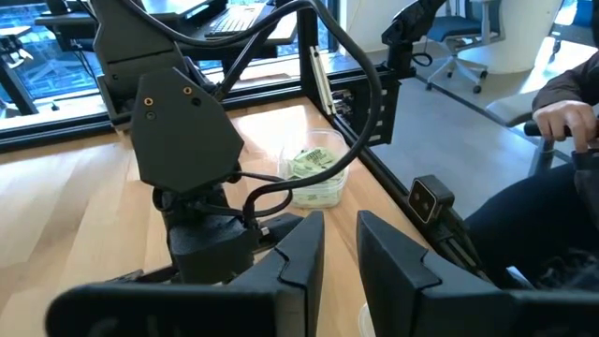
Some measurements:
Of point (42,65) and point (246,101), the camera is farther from point (42,65).
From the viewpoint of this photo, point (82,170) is fifty-three centimetres away.
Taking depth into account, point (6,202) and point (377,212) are fifty-seven centimetres apart.
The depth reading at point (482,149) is one hundred ninety-nine centimetres.
